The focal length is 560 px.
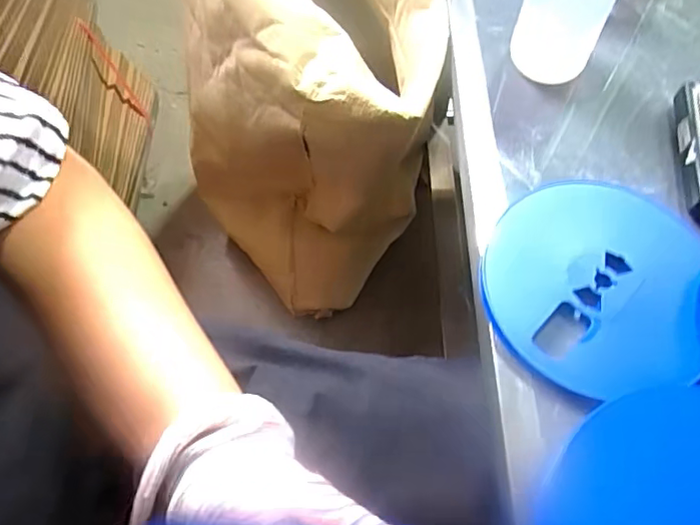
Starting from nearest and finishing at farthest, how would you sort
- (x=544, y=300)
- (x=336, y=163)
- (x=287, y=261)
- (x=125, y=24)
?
(x=544, y=300), (x=336, y=163), (x=287, y=261), (x=125, y=24)

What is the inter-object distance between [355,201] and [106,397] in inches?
18.05

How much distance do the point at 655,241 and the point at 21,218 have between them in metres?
0.41

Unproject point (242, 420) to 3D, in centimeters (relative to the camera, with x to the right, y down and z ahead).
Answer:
(-4.2, 6.2, 22.4)

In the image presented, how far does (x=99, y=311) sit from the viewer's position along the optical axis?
0.846 ft

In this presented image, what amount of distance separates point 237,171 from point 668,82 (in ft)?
1.68

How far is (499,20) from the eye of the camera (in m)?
0.54

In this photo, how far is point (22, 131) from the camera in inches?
10.85

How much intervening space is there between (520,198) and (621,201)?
0.258ft

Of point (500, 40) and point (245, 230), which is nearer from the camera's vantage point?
point (500, 40)

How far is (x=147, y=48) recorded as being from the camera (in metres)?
1.15

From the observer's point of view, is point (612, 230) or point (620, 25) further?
point (620, 25)

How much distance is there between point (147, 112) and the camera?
99.5 centimetres

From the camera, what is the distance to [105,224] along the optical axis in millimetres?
287

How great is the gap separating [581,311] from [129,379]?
29.3 cm

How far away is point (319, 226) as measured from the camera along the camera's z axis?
31.73 inches

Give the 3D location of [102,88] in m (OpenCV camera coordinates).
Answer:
(-0.395, -0.279, 0.932)

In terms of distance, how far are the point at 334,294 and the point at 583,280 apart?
1.673 ft

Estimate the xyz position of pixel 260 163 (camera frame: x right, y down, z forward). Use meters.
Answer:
(-0.110, -0.123, 0.710)

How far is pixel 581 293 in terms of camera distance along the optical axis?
0.39 meters

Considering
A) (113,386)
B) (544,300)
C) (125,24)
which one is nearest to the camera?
(113,386)

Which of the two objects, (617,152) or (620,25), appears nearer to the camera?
(617,152)

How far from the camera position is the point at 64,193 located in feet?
0.95
